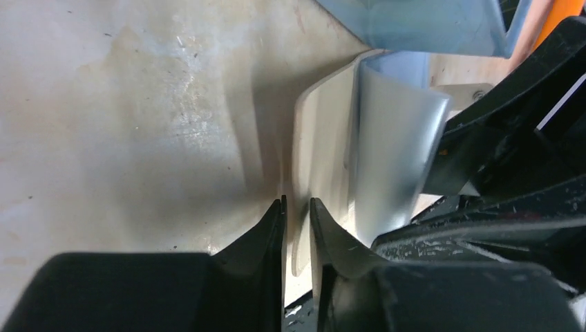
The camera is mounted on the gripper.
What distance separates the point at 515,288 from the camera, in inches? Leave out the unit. 1.2
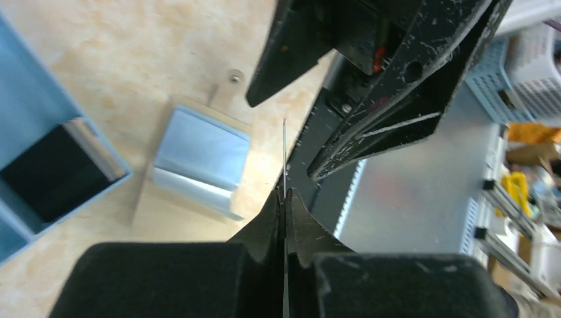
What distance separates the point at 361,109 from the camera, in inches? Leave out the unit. 5.6
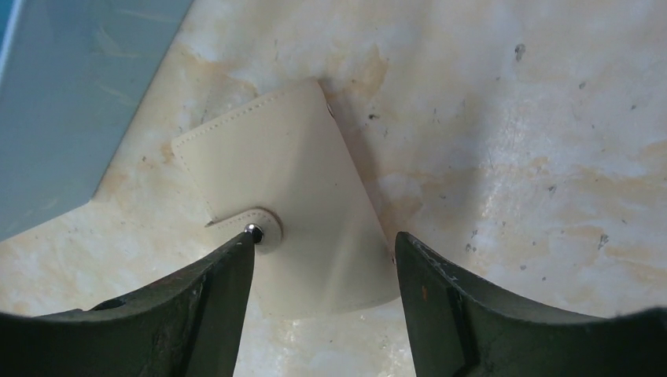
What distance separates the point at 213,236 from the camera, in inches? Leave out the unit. 6.8
